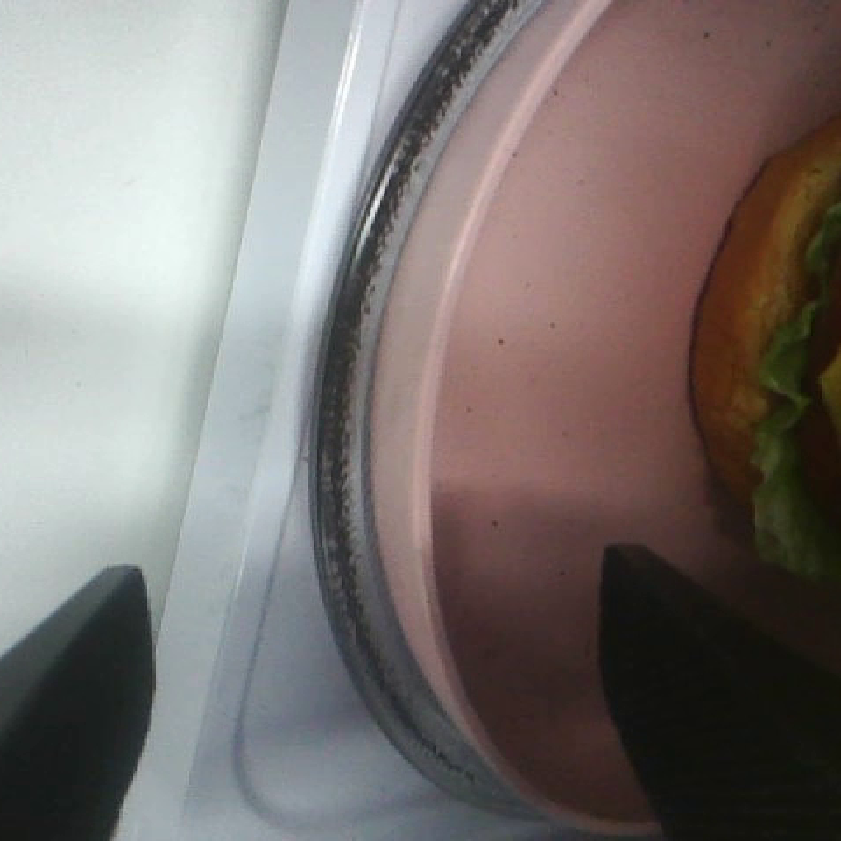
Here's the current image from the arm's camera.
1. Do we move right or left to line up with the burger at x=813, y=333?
right
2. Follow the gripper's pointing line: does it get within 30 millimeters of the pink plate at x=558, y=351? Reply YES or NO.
NO.
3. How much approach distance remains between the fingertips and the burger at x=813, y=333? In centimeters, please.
5.5
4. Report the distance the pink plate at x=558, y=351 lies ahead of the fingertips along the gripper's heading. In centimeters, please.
6.5
